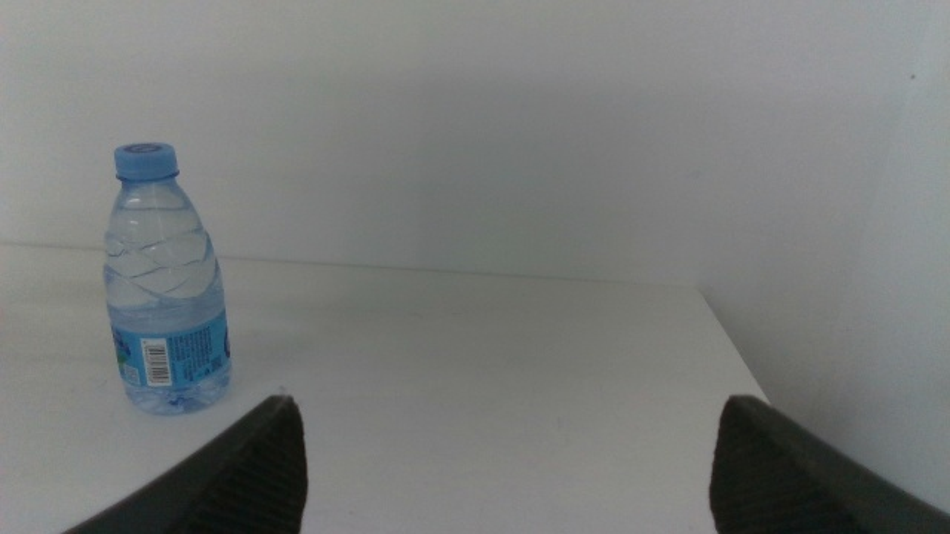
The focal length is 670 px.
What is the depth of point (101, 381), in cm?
45.4
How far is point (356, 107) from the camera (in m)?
0.591
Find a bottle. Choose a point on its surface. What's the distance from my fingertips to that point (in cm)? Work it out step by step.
Where the fingertips would meet: at (506, 451), depth ≈ 11.9 cm
Bottle: at (159, 272), depth ≈ 39.0 cm
Ahead = object depth − fingertip depth = 39.0 − 11.9 = 27.1 cm
Right of the fingertips ≈ -18.4 cm
Down from the fingertips ≈ -3.1 cm
Straight-line distance = √(ahead² + right² + down²) = √(27.1² + (-18.4)² + (-3.1)²) = 32.9 cm
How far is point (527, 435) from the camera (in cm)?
42.9
